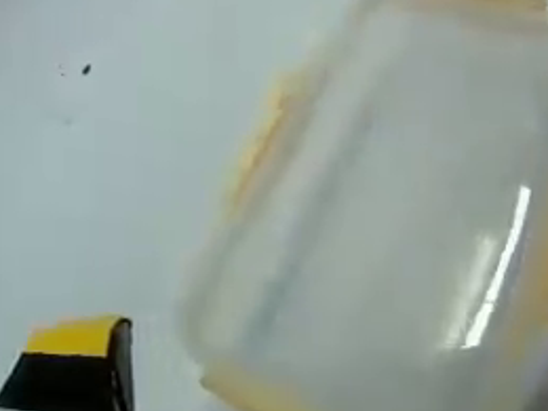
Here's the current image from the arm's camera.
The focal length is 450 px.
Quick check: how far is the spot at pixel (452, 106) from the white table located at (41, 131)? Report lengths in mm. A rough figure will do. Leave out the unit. 333
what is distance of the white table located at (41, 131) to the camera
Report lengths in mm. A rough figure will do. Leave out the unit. 355
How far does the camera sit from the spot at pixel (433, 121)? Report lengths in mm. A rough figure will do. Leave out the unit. 219
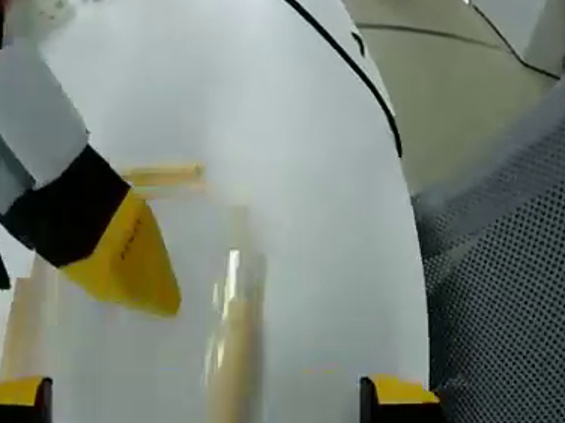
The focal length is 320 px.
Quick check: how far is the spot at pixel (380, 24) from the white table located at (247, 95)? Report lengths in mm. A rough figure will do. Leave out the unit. 1788
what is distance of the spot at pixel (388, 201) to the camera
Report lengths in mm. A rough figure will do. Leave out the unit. 222
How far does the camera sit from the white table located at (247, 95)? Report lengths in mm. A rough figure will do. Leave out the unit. 270
